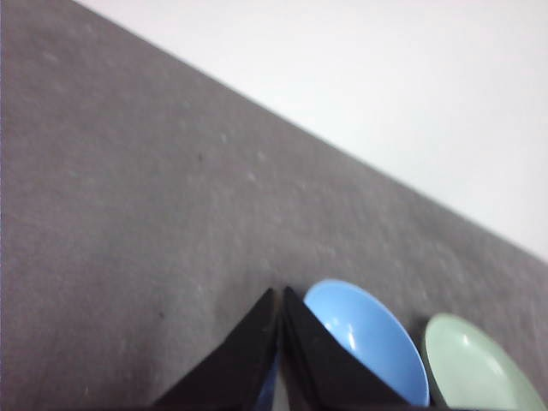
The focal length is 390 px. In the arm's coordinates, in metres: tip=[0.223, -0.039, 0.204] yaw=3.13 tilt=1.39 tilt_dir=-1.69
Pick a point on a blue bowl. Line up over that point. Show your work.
Blue bowl: pixel (362, 324)
Where the gripper would land: below the picture
Gap right in the picture ≈ 0.182 m
Gap up in the picture ≈ 0.178 m
Picture right, in the arm's axes = (cos(yaw), sin(yaw)) = (cos(3.13), sin(3.13)) = (-1.000, 0.012)
Picture up, in the arm's axes = (-sin(yaw), cos(yaw)) = (-0.012, -1.000)
Move = gap right × picture right + gap up × picture up = 0.182 × (-1.000, 0.012) + 0.178 × (-0.012, -1.000) = (-0.184, -0.176) m
Target = tip + move = (0.223, -0.039) + (-0.184, -0.176) = (0.039, -0.215) m
Length of the move = √((-0.184)² + (-0.176)²) = 0.255 m
Lined up already (within 0.02 m)? 0.255 ≥ 0.02, so no
